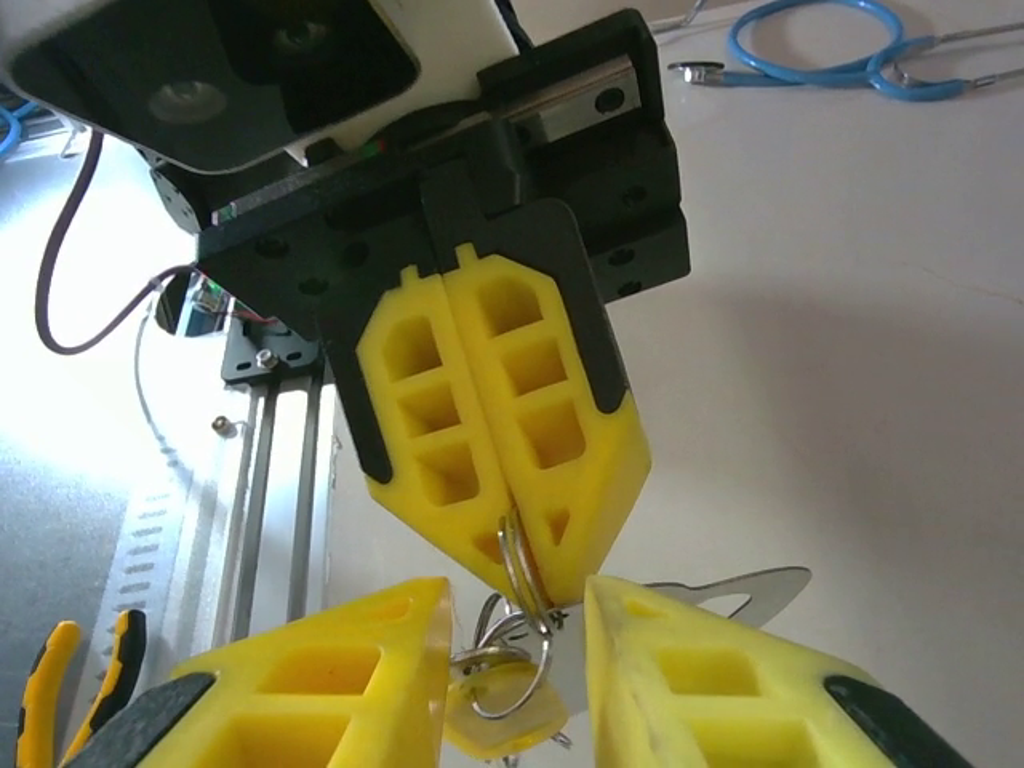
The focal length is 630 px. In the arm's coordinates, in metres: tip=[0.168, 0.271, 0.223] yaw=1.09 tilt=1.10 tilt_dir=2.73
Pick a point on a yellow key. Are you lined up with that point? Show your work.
Yellow key: at (496, 688)
Going straight down, the gripper lands at: (533, 642)
Error right in the picture ≈ -0.007 m
Error up in the picture ≈ -0.007 m
Picture right, in the arm's axes = (cos(yaw), sin(yaw)) = (cos(1.09), sin(1.09)) = (0.462, 0.887)
Picture up, in the arm's axes = (-sin(yaw), cos(yaw)) = (-0.887, 0.462)
Move = error right · picture right + error up · picture up = -0.007 · (0.462, 0.887) + (-0.007) · (-0.887, 0.462) = (0.003, -0.009) m
Goal = tip + move = (0.168, 0.271) + (0.003, -0.009) = (0.171, 0.262) m
Length of the move = √(0.003² + (-0.009)²) = 0.009 m
Lined up (within 0.02 m)? 0.009 < 0.02, so yes
